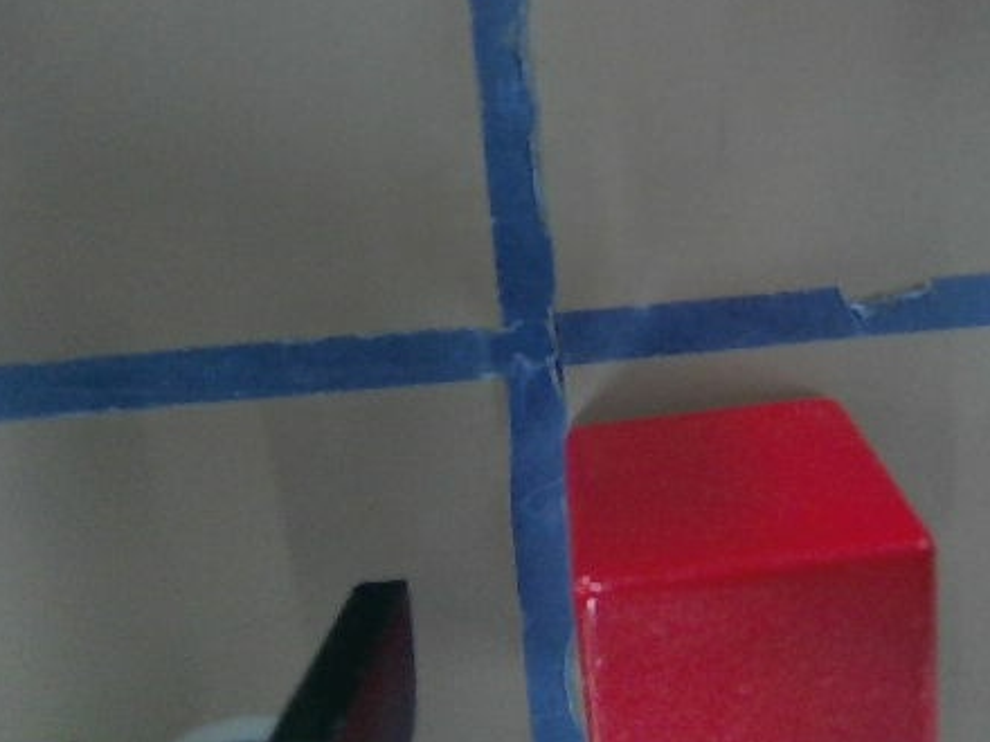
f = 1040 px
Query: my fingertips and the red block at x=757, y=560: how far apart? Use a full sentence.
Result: The red block at x=757, y=560 is located 2.2 cm from the end effector's fingertips.
